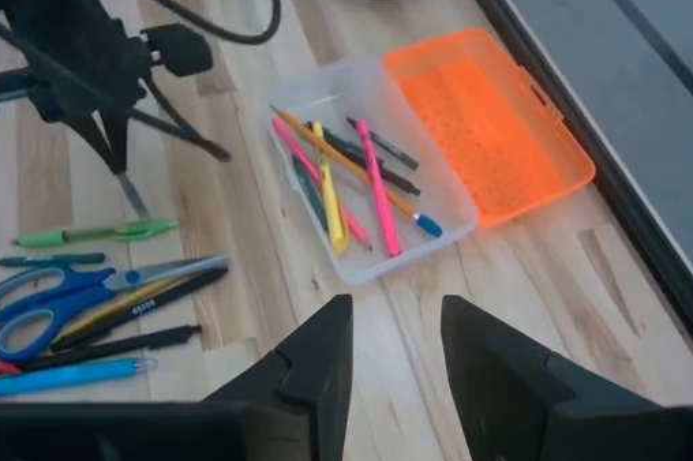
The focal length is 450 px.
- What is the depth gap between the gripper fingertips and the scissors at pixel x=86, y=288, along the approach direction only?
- 225 millimetres.
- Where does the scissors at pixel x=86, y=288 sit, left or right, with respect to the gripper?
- Left.
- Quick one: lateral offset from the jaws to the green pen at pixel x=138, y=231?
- Left 201 millimetres.
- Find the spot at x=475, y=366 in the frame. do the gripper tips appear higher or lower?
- Higher.
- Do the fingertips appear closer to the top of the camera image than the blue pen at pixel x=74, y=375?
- Yes.
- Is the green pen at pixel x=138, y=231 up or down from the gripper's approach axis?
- Down.
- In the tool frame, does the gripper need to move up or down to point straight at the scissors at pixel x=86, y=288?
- Down.
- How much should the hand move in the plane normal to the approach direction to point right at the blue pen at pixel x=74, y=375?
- Left 222 millimetres, down 158 millimetres.
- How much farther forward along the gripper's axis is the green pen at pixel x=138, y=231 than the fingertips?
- 268 millimetres.
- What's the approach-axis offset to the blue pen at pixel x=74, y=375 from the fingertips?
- 176 millimetres.
